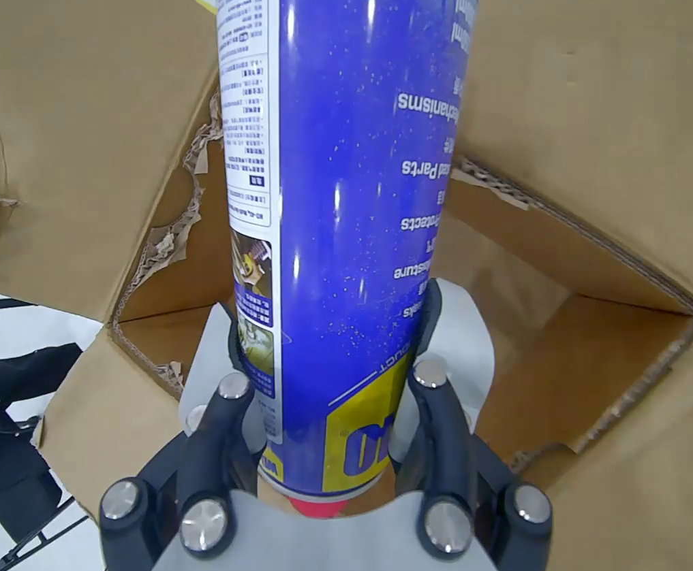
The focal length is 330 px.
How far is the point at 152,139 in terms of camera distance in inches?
7.86

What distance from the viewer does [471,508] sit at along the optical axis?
62 millimetres

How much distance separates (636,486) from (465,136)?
0.19 meters

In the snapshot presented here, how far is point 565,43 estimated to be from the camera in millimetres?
120

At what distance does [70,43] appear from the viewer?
0.16 m

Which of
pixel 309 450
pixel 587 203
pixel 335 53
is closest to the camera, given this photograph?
pixel 335 53

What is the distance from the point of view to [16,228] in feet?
0.63

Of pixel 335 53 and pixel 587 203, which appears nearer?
pixel 335 53

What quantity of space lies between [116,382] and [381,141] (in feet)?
0.93

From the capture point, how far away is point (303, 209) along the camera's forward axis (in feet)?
0.23

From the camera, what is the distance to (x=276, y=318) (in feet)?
0.28

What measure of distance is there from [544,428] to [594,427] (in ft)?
0.14

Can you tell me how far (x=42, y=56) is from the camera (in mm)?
157

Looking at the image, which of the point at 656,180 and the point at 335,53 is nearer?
the point at 335,53

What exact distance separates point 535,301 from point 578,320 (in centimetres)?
5.5

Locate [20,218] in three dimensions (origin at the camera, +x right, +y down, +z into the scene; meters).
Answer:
(-0.201, -0.041, 0.191)

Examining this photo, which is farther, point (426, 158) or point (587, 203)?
point (587, 203)

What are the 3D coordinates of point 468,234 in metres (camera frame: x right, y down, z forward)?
(0.117, -0.046, 0.318)

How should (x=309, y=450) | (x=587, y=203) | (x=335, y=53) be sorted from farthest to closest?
(x=587, y=203) → (x=309, y=450) → (x=335, y=53)

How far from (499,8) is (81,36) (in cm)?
20.4

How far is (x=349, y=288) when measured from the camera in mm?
78

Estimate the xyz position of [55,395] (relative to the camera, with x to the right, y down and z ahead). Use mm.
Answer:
(-239, 91, 259)

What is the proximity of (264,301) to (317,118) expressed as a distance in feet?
0.15
